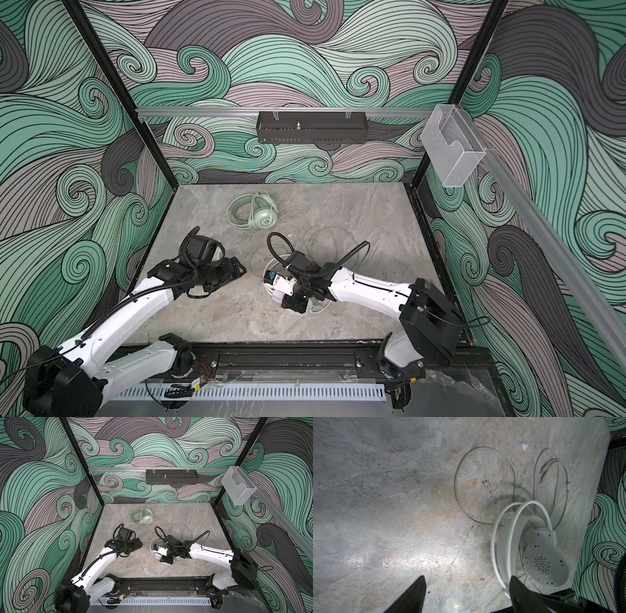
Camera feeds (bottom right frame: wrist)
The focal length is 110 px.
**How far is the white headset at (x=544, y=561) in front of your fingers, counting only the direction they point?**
About 12.5 centimeters.

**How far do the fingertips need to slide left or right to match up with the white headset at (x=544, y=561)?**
18.7 centimeters right.

